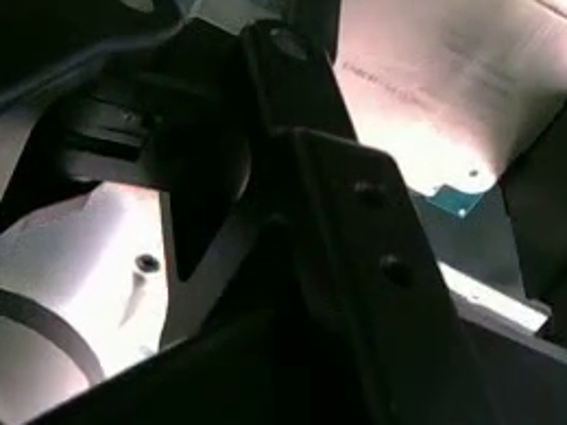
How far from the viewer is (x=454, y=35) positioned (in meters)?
0.13

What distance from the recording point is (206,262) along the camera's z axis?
3.95 inches

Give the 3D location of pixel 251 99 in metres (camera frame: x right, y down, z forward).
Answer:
(-0.003, -0.013, 0.099)

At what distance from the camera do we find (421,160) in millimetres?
150

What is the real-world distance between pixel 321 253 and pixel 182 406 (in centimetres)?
1.8

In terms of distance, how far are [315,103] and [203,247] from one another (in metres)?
0.02

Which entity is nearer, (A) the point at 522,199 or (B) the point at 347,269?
(B) the point at 347,269

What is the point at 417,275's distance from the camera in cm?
8.0

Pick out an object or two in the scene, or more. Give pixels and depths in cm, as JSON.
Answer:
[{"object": "cpu", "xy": [472, 46], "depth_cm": 13.5}]

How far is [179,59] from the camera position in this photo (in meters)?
0.11

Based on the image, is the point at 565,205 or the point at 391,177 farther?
the point at 565,205

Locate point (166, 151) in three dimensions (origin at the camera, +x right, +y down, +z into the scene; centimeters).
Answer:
(-1.4, -0.8, 10.7)

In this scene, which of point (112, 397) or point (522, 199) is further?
point (522, 199)

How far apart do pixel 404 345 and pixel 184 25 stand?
0.193ft

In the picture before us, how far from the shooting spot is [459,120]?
14.5cm

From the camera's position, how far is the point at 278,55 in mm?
106

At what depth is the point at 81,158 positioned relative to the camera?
10.4 centimetres

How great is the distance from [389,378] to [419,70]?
8.1cm
